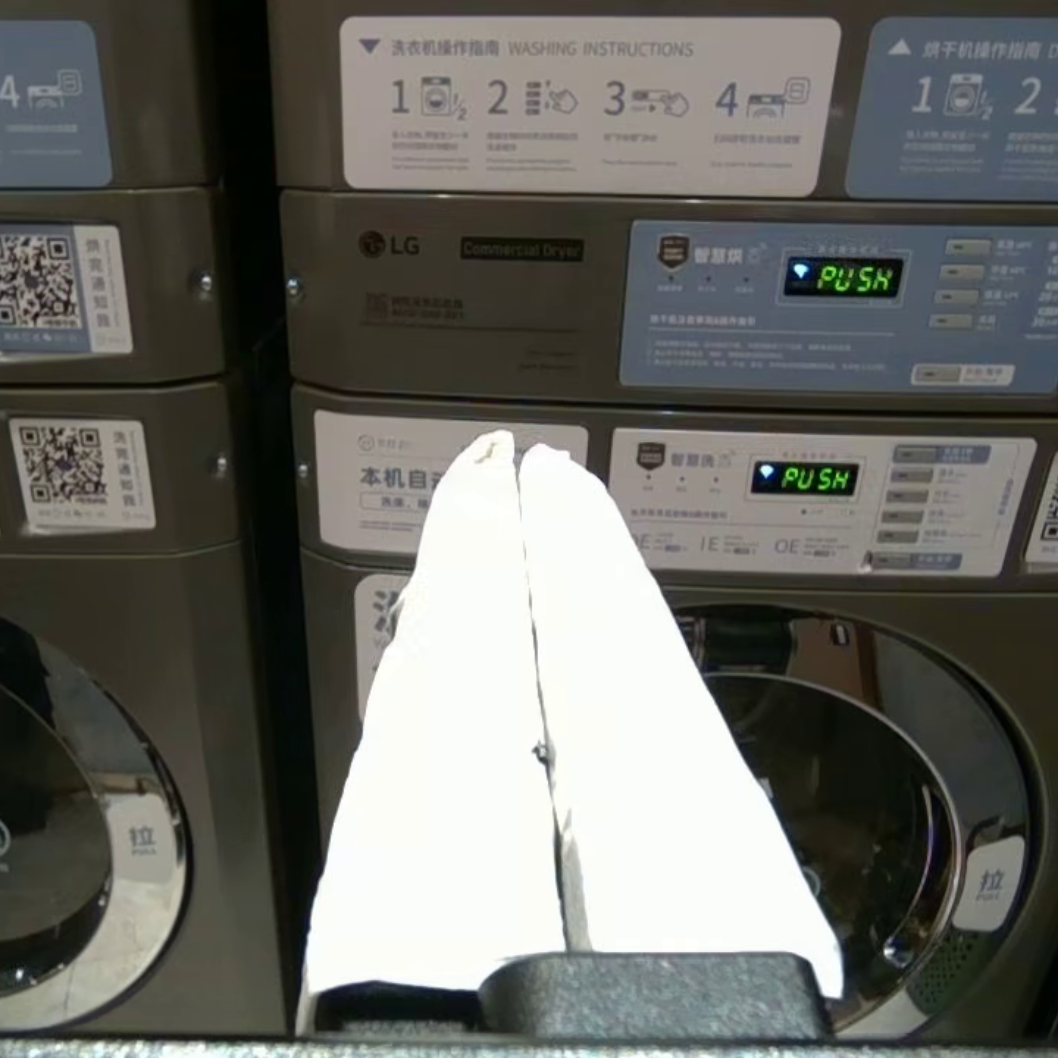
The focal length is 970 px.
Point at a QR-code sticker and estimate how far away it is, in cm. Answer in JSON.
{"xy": [78, 453], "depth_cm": 70.1}
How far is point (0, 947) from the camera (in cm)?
95.1
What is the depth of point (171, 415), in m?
0.694
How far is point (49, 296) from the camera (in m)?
0.651
